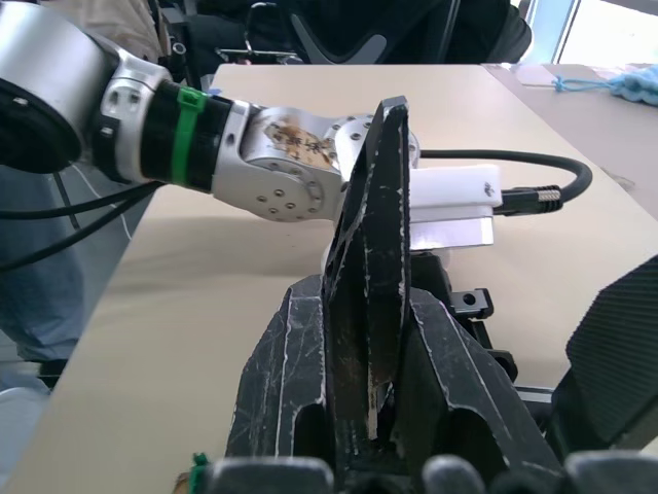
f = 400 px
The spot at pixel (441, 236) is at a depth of 139 millimeters.
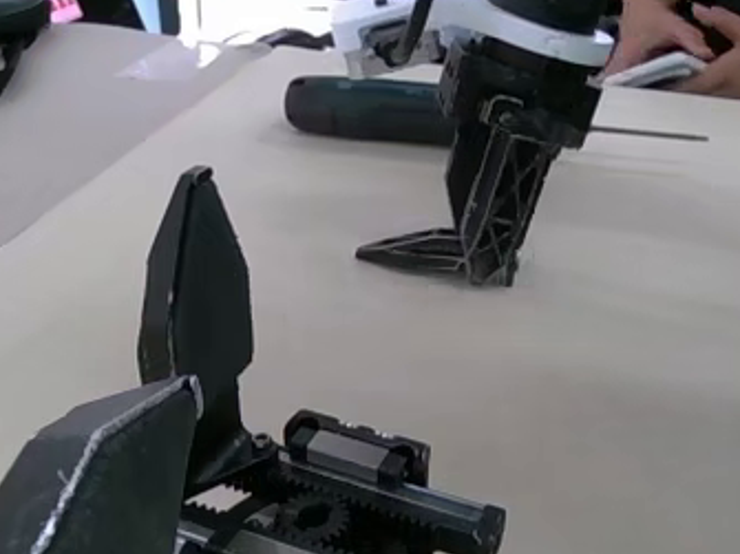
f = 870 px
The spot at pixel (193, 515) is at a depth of 193 millimeters.
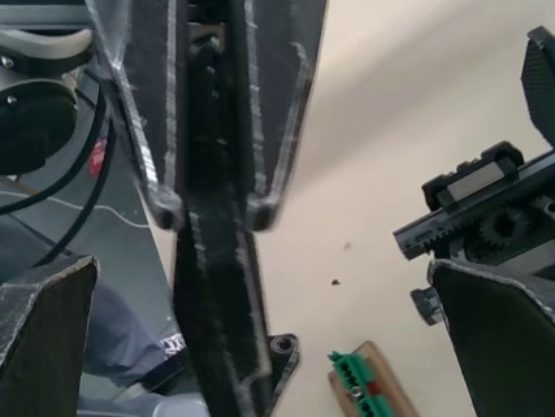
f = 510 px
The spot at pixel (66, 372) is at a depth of 78 millimeters.
